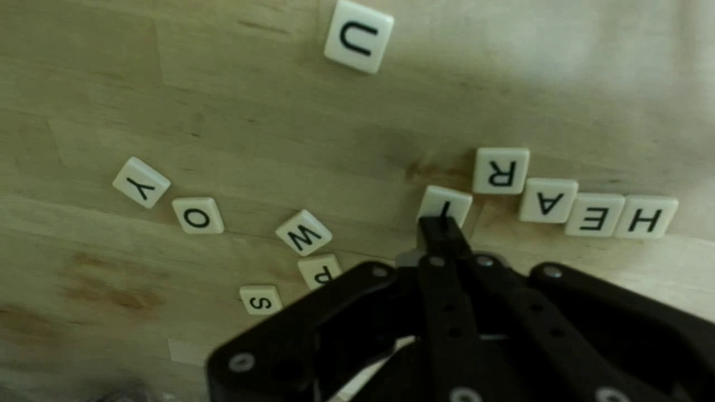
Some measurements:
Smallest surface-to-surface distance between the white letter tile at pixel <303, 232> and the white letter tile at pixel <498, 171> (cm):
6.4
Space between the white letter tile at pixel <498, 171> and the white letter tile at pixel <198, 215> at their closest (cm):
10.9
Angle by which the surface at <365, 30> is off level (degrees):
3
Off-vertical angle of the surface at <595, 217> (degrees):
88
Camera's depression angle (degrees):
54
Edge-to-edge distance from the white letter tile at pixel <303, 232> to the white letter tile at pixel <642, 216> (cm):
11.7
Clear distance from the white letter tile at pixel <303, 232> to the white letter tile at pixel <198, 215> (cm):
2.5
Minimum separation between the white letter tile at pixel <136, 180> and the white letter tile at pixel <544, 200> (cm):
14.6
